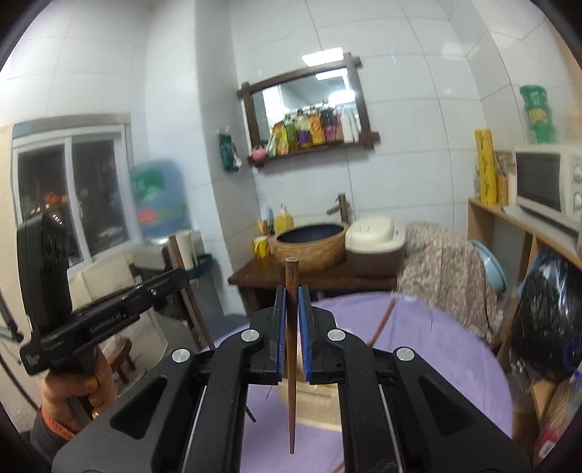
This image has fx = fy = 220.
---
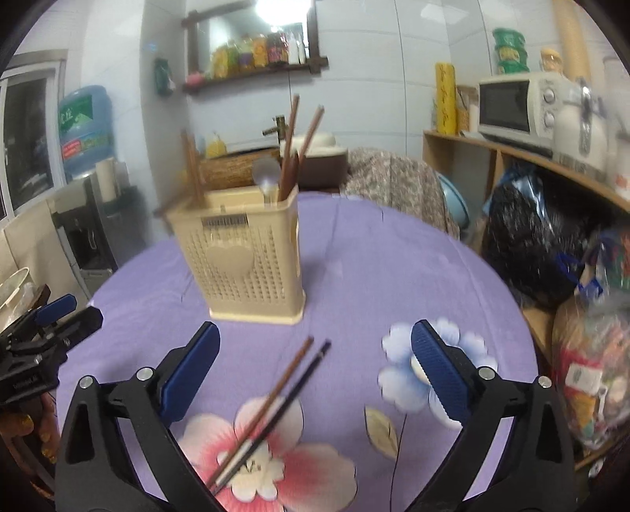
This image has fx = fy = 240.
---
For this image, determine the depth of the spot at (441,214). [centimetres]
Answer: The depth is 83.3 cm.
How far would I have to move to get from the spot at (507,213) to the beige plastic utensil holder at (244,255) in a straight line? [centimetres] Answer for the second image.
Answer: roughly 64.7 cm
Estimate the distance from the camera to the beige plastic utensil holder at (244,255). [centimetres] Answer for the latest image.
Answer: That's 24.4 cm.
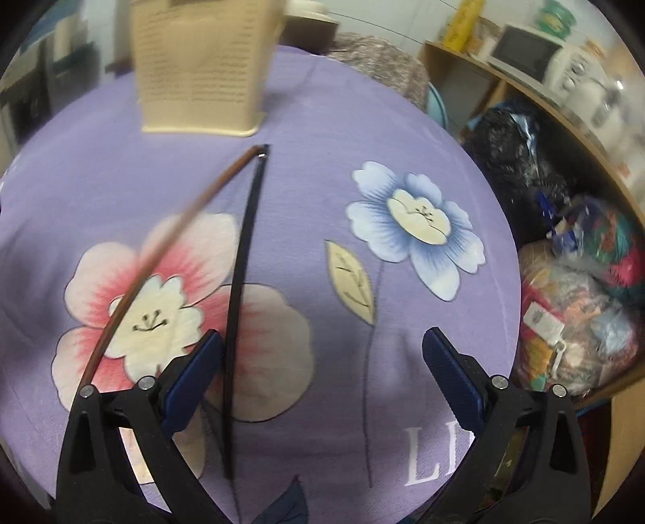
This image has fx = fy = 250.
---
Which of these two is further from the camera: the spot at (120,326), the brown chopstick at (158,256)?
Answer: Farther: the brown chopstick at (158,256)
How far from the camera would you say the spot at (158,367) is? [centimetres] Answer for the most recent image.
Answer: The spot at (158,367) sits about 9.7 cm away.
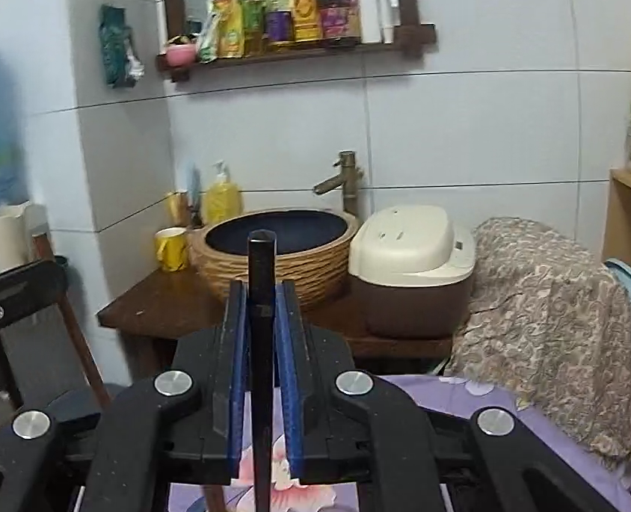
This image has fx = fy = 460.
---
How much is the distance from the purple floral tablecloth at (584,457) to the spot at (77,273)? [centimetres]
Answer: roughly 112.0 cm
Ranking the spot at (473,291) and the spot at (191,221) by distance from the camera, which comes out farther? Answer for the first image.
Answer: The spot at (191,221) is further away.
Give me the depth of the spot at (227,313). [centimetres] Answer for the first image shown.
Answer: About 125.1 cm from the camera.
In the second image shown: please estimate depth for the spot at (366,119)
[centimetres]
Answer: Maybe 108.5 cm.
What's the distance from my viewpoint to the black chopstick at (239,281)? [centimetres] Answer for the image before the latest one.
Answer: 13.5 cm from the camera.
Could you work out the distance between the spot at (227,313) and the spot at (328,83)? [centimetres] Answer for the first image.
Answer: Roughly 147.2 cm in a straight line.
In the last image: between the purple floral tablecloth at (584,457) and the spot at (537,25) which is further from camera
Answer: It's the spot at (537,25).
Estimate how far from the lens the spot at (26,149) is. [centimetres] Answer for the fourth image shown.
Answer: About 95.5 cm from the camera.
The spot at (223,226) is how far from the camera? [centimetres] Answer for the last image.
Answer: 114.4 cm.
